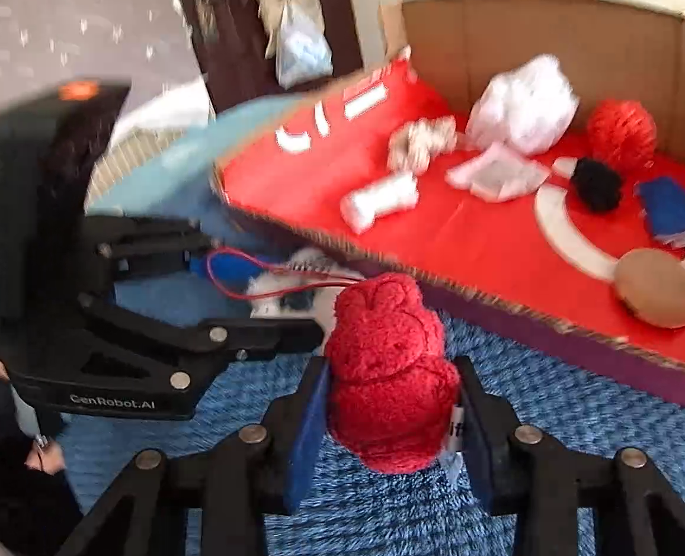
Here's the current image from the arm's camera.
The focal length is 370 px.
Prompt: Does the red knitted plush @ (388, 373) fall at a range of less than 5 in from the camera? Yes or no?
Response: Yes

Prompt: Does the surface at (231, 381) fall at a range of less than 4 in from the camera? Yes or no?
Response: No

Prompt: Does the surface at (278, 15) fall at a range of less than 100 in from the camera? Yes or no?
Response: Yes

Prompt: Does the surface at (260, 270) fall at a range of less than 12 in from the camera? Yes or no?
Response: Yes

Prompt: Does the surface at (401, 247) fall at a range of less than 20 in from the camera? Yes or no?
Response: Yes

